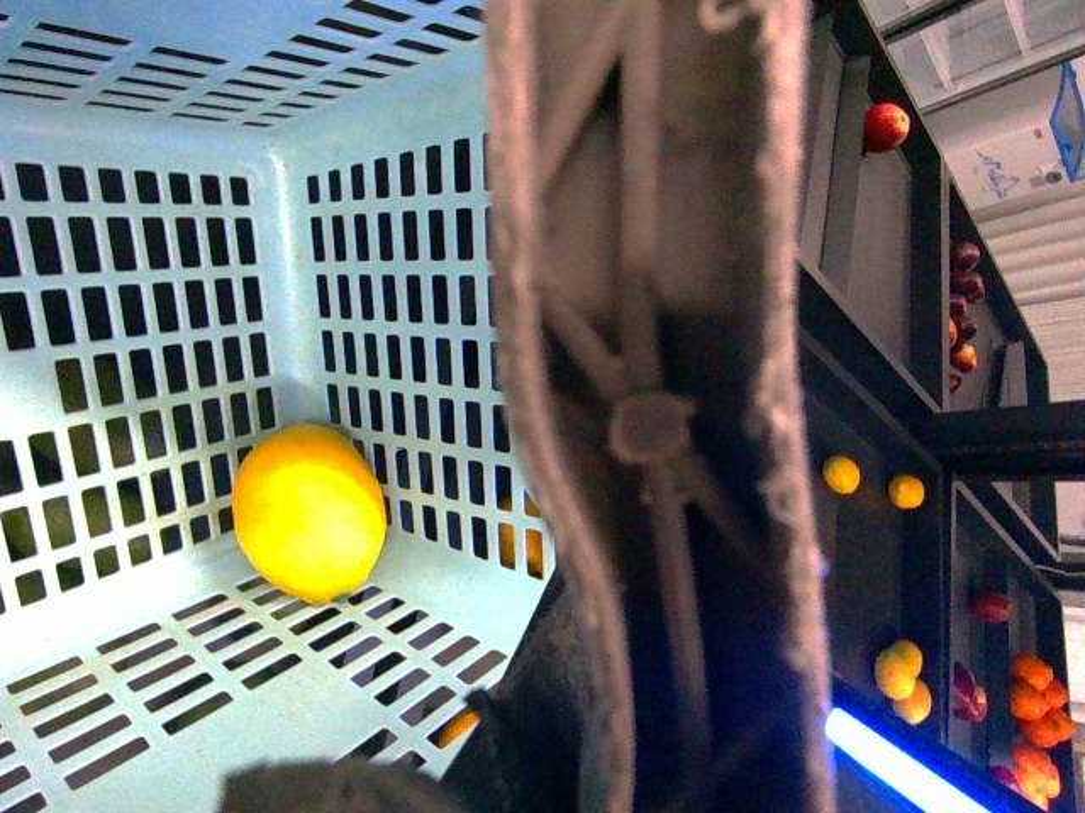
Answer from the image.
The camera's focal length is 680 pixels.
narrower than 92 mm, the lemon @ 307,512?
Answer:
Yes
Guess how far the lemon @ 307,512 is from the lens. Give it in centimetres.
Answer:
Roughly 29.1 cm
